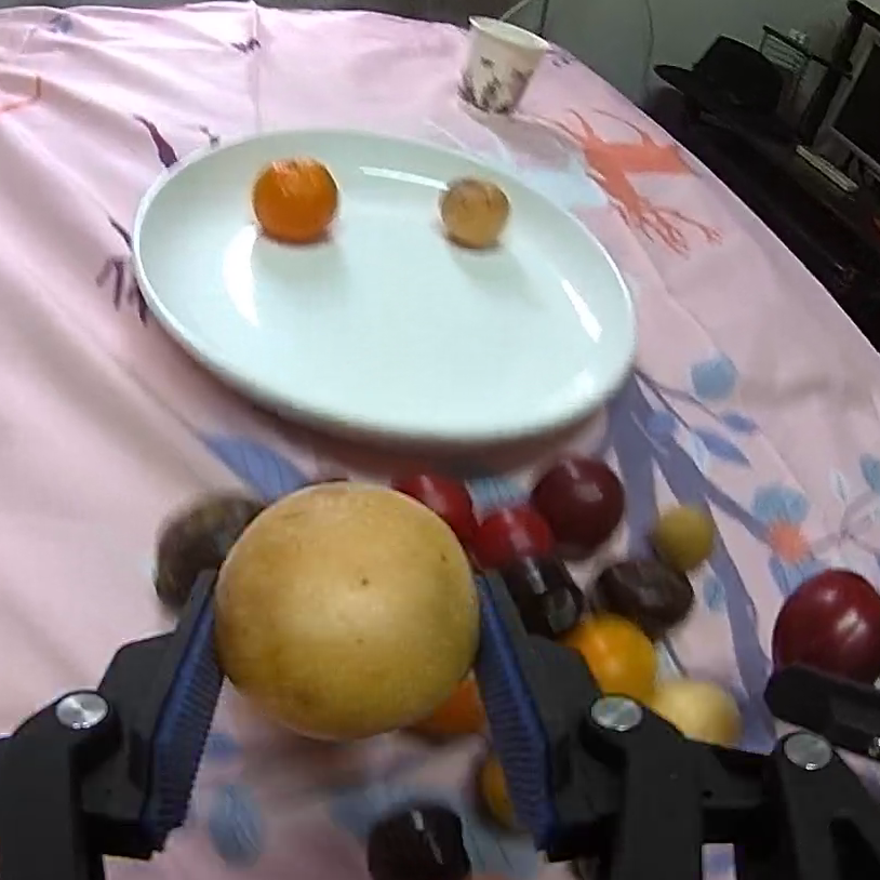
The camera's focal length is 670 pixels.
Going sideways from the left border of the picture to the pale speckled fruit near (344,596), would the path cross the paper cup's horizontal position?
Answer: no
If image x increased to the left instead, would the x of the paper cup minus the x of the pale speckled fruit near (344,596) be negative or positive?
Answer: negative
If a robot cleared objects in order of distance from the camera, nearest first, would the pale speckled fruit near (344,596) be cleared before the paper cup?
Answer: yes
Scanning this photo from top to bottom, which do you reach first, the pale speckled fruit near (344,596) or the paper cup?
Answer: the paper cup
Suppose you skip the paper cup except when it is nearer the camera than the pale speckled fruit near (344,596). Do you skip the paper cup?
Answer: yes
